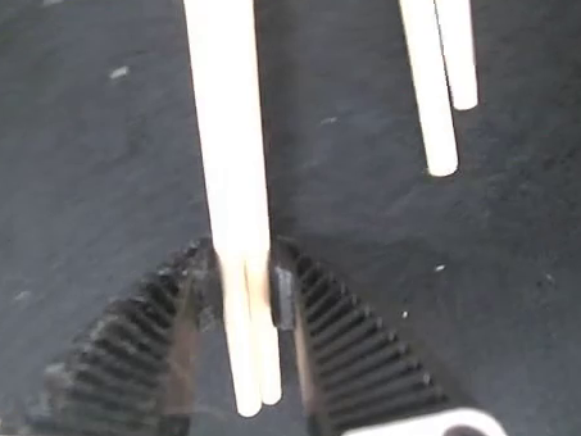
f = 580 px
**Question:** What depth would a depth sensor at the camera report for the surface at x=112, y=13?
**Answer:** 107 millimeters

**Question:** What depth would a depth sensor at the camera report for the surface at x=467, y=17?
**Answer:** 111 millimeters

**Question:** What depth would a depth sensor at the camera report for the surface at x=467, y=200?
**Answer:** 131 millimeters

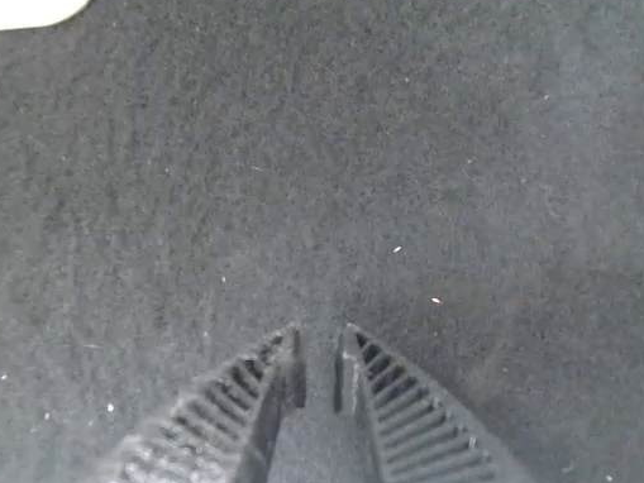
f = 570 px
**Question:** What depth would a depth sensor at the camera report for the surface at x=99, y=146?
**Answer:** 153 millimeters

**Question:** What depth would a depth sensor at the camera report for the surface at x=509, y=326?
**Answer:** 132 millimeters

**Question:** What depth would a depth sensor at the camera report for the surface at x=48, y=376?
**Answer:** 147 millimeters

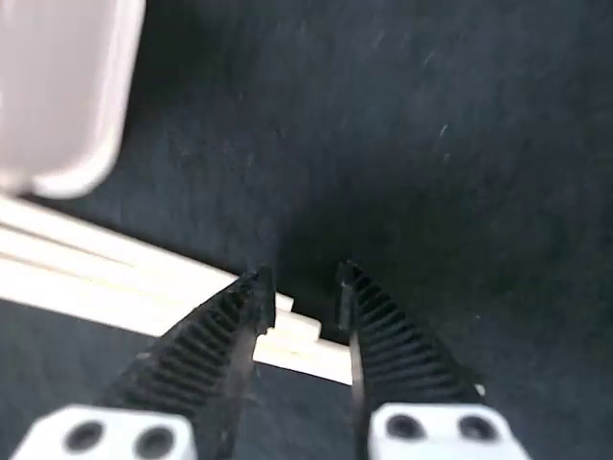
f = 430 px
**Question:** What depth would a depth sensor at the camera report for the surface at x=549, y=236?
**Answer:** 119 millimeters

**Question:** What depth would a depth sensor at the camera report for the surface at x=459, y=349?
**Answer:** 129 millimeters

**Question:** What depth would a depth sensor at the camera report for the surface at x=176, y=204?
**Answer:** 123 millimeters

